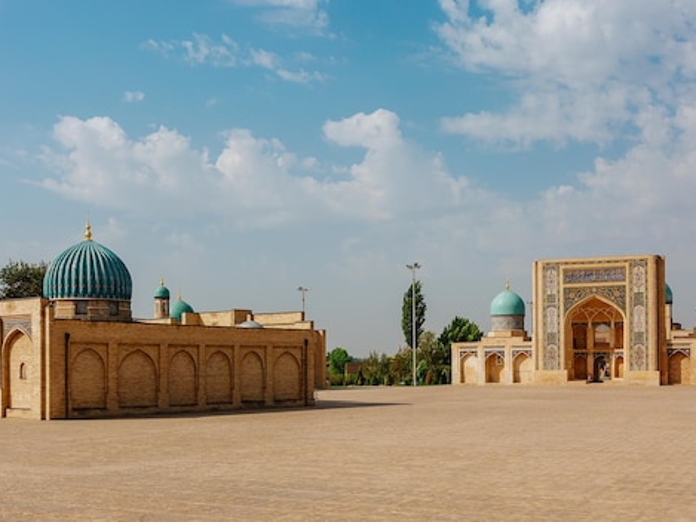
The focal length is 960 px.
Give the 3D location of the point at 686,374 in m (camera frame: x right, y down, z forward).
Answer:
(19.12, 6.42, 54.45)

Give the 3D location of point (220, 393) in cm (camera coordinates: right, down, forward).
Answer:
(-443, 461, 3303)

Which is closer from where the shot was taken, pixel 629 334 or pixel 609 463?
pixel 609 463

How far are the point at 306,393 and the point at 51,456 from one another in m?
20.0

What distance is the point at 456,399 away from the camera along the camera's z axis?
3980 cm

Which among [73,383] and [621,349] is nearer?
[73,383]

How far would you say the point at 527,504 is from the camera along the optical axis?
37.6 ft

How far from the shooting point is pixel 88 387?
28037 millimetres

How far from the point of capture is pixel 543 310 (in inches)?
2227

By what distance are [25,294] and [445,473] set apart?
1794 inches

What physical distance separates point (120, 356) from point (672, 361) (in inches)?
1428

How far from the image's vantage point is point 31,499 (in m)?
12.0

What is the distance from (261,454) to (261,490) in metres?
4.53

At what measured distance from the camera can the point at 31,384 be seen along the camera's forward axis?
2749 cm

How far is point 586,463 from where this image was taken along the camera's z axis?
51.5 ft

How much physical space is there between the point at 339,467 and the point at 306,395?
21713 millimetres

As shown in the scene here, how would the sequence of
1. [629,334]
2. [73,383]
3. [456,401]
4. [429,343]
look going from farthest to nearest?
[429,343]
[629,334]
[456,401]
[73,383]

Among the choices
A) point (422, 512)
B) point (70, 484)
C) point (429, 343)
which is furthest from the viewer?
point (429, 343)

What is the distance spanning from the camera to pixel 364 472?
571 inches

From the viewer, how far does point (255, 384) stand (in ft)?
114

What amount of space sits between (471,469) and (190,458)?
4892mm

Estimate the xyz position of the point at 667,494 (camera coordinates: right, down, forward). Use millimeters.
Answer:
(4066, 2980, 12275)

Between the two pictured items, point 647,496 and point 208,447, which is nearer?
point 647,496
